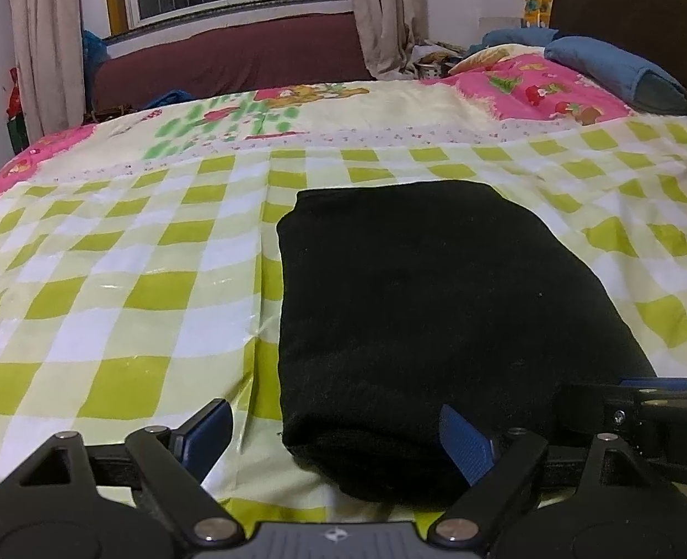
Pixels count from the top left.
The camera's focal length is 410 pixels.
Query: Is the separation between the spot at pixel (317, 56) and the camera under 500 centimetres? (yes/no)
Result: yes
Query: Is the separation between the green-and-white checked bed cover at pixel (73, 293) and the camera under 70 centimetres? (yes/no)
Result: yes
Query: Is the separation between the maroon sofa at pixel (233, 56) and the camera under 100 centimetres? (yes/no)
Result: no
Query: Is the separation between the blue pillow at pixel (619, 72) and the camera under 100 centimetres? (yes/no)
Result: yes
